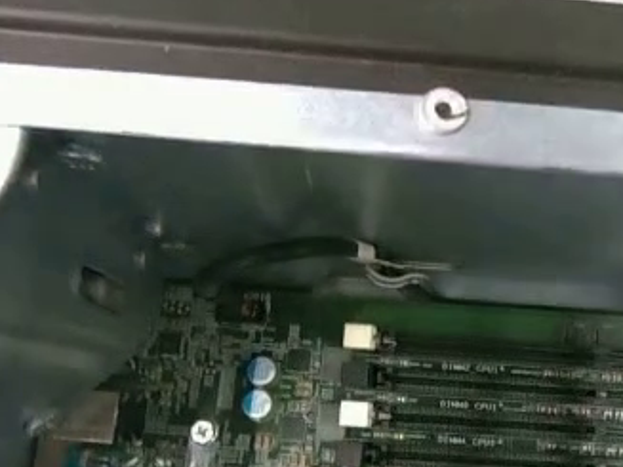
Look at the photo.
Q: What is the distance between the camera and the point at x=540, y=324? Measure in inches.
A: ~8.5 inches
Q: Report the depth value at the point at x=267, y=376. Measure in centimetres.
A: ~21.0 centimetres
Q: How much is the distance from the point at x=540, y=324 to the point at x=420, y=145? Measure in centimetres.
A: ~15.4 centimetres
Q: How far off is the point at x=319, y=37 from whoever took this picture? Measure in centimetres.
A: ~7.7 centimetres
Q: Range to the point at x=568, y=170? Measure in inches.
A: ~2.9 inches
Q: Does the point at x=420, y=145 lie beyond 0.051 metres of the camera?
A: yes
